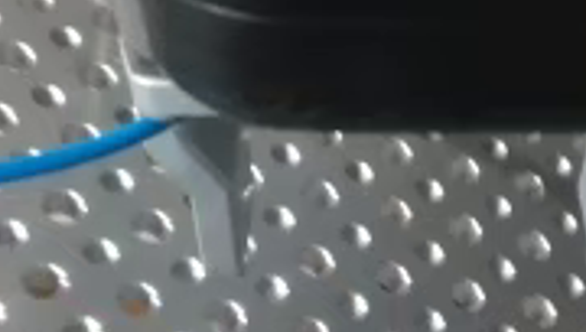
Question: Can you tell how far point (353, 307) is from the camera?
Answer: About 23.3 cm.

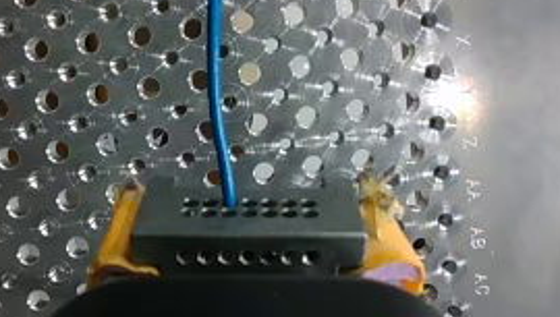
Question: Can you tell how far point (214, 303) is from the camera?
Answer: About 8.2 cm.

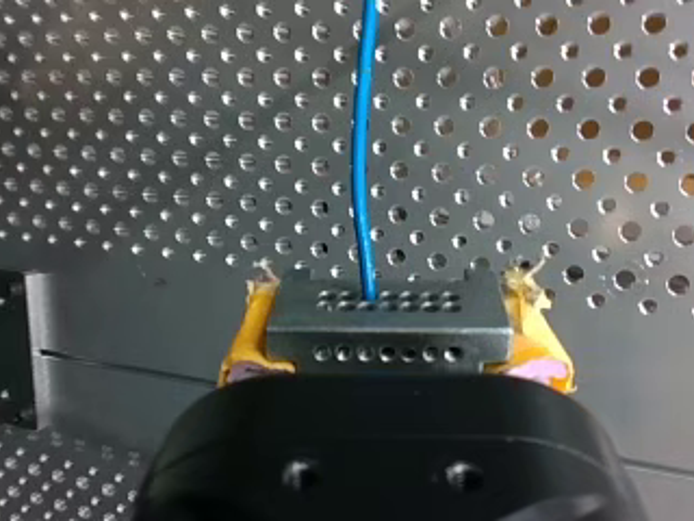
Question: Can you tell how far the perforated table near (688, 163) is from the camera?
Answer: About 26.1 cm.

